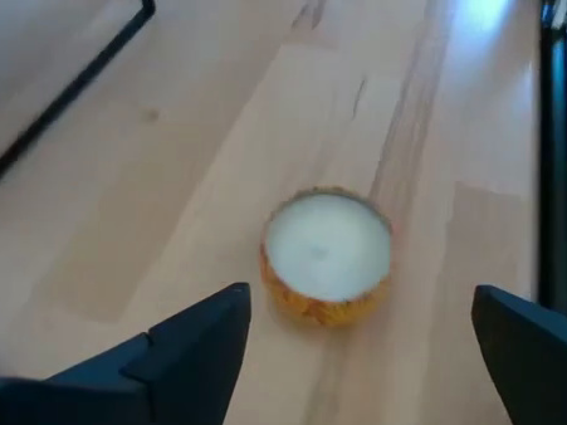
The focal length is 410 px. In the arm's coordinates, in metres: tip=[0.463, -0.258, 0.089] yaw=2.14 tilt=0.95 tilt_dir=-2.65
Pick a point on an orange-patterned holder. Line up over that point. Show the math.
Orange-patterned holder: pixel (314, 312)
Spot straight below the gripper: (324, 382)
Error right in the image ≈ -0.007 m
Error up in the image ≈ 0.020 m
Image right, in the arm's axes = (cos(yaw), sin(yaw)) = (cos(2.14), sin(2.14)) = (-0.539, 0.842)
Image up, in the arm's axes = (-sin(yaw), cos(yaw)) = (-0.842, -0.539)
Move = error right * image right + error up * image up = -0.007 * (-0.539, 0.842) + 0.020 * (-0.842, -0.539) = (-0.013, -0.017) m
Target = tip + move = (0.463, -0.258) + (-0.013, -0.017) = (0.450, -0.275) m
Distance to move = sqrt((-0.013)^2 + (-0.017)^2) = 0.021 m
Lined up before the move (within 0.02 m)? 0.021 >= 0.02, so no
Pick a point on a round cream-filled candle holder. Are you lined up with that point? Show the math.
Round cream-filled candle holder: pixel (326, 243)
Spot straight below the gripper: (324, 382)
Error right in the image ≈ -0.003 m
Error up in the image ≈ 0.051 m
Image right, in the arm's axes = (cos(yaw), sin(yaw)) = (cos(2.14), sin(2.14)) = (-0.539, 0.842)
Image up, in the arm's axes = (-sin(yaw), cos(yaw)) = (-0.842, -0.539)
Move = error right * image right + error up * image up = -0.003 * (-0.539, 0.842) + 0.051 * (-0.842, -0.539) = (-0.041, -0.030) m
Target = tip + move = (0.463, -0.258) + (-0.041, -0.030) = (0.422, -0.288) m
Distance to move = sqrt((-0.041)^2 + (-0.030)^2) = 0.051 m
Lined up (within 0.02 m)? 0.051 >= 0.02, so no
